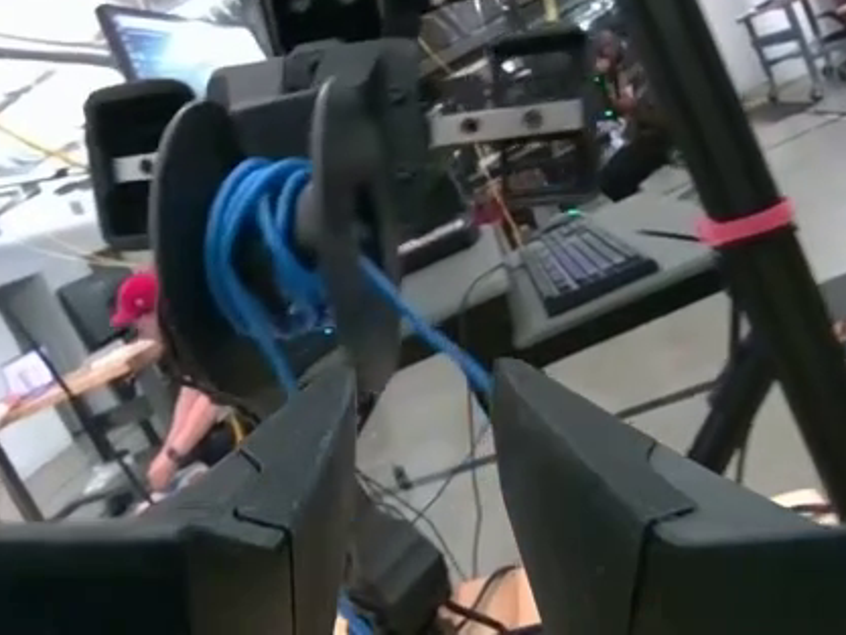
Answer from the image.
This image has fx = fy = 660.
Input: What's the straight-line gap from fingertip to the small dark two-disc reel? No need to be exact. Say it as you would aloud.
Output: Fifty-one millimetres.
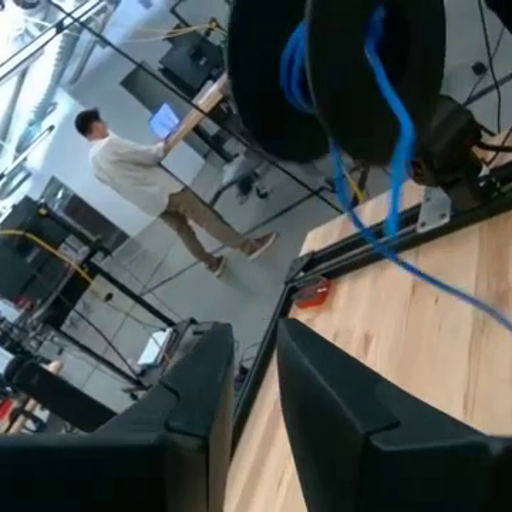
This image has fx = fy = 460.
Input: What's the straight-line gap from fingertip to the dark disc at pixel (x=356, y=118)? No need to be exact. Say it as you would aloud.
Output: Sixty-nine millimetres.
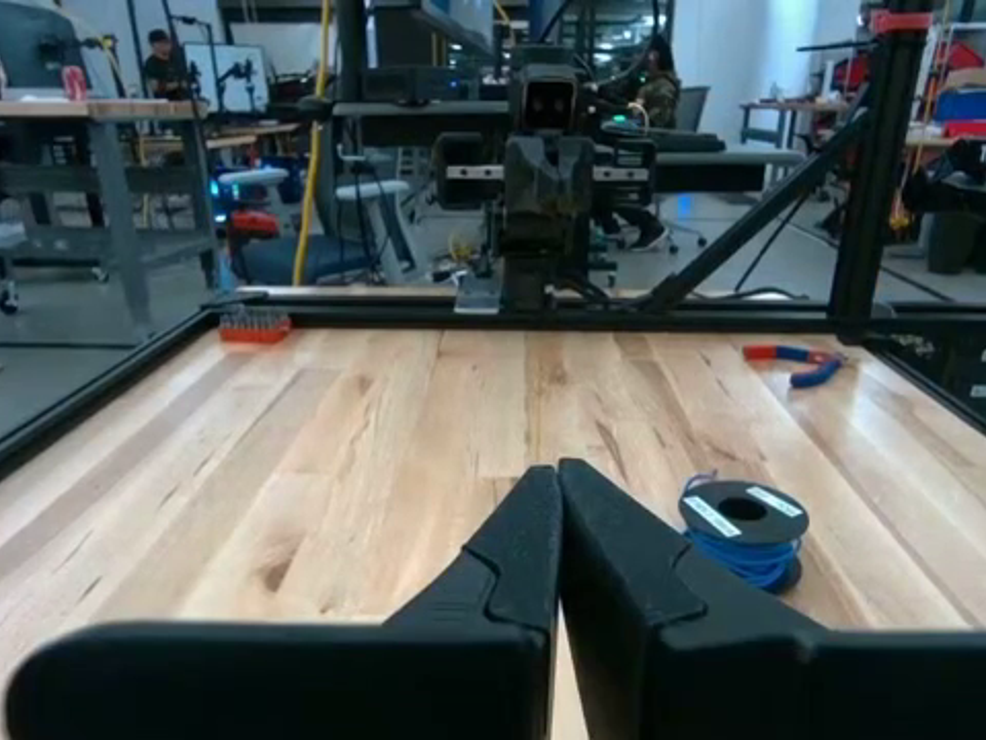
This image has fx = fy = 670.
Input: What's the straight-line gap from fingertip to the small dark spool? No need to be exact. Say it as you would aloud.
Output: Two hundred eighty millimetres.
